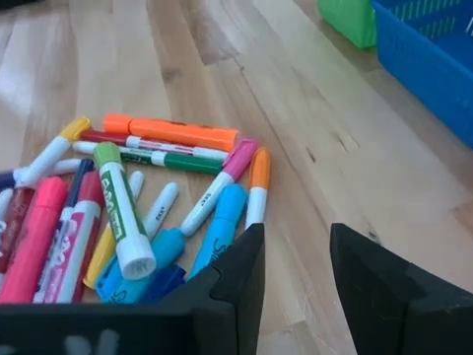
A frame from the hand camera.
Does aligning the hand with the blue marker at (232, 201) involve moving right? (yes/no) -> no
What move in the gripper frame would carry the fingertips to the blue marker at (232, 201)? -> left by 34 mm; down by 30 mm; forward by 93 mm
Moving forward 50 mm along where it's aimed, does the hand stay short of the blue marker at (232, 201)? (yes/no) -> yes
